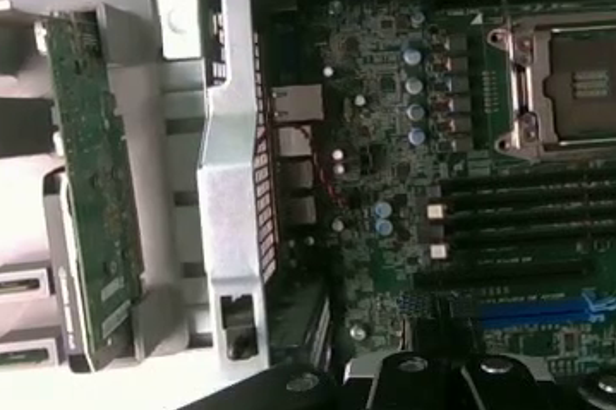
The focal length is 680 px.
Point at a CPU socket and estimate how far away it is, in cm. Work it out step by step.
Pixel: (592, 96)
Opposite edges: (583, 12), (595, 157)
Apparent size = √((595 − 583)² + (157 − 12)²) = 145 px
Physical size ≈ 7.6 cm
Depth = focal length × physical size ÷ apparent size = 680 × 7.6 ÷ 145 = 35.6 cm
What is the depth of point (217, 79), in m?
0.220
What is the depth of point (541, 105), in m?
0.349
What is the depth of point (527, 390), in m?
0.098
